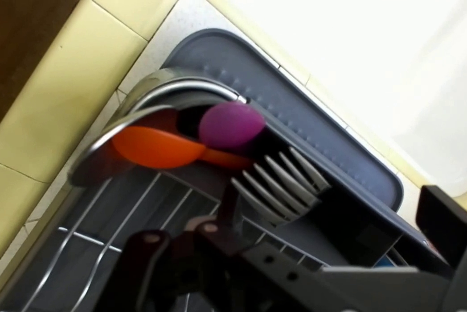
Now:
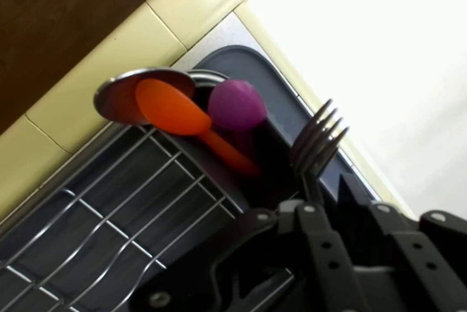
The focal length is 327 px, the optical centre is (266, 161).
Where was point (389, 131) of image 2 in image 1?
[372, 75]
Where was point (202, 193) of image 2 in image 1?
[200, 196]
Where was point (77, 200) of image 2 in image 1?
[71, 234]
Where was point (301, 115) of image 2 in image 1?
[288, 90]
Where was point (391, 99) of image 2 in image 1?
[369, 40]
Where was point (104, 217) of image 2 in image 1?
[105, 244]
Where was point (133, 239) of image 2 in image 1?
hidden
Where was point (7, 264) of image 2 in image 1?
out of view
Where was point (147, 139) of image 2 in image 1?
hidden
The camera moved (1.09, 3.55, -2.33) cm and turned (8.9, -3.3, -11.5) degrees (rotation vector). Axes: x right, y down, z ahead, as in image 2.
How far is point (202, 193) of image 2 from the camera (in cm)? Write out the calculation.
Match in image 1: (200, 196)
Lens distortion: small
With the camera's turn undone = (200, 196) rotated by (-8.9, 3.3, 11.5) degrees = (207, 235)
Disparity in y = 235 - 193 = 42 px
Pixels from centre = 235 - 161 = 74 px
Depth = (focal length × move down - pixels from centre × move ahead) / disparity = (327 × 3.55 - 74 × (-2.33)) / 42 = (1160.85 - (-172.42)) / 42 = 1333.27 / 42 = 31.7 cm
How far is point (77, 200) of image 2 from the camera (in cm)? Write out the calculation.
Match in image 1: (71, 234)
Lens distortion: small
With the camera's turn undone = (71, 234) rotated by (-8.9, 3.3, 11.5) degrees = (73, 246)
Disparity in y = 246 - 200 = 46 px
Pixels from centre = 246 - 161 = 85 px
Depth = (focal length × move down - pixels from centre × move ahead) / disparity = (327 × 3.55 - 85 × (-2.33)) / 46 = (1160.85 - (-198.05)) / 46 = 1358.9 / 46 = 29.5 cm
